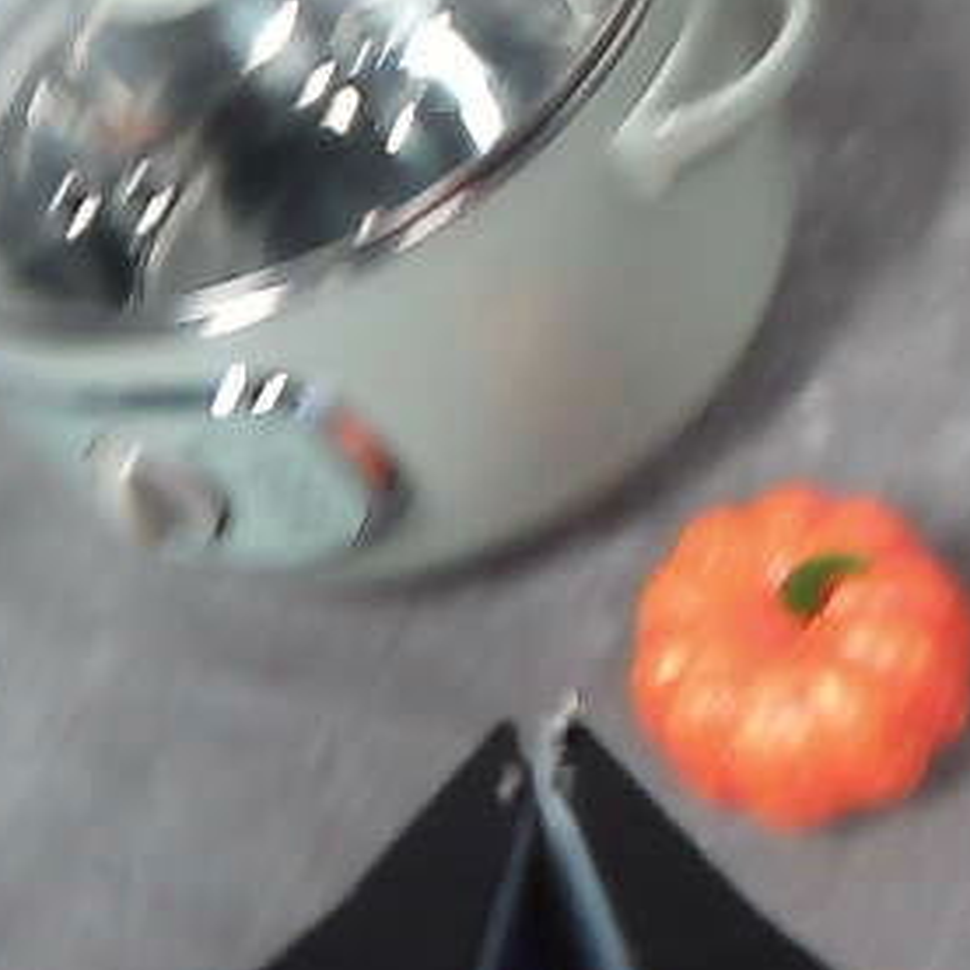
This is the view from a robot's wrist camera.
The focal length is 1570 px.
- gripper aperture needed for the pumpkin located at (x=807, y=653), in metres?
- 0.078 metres
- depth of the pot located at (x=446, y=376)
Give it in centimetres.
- 38.8 centimetres
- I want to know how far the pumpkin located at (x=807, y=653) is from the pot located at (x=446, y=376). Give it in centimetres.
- 11.0 centimetres
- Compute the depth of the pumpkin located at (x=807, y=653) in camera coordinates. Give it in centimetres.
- 35.7 centimetres
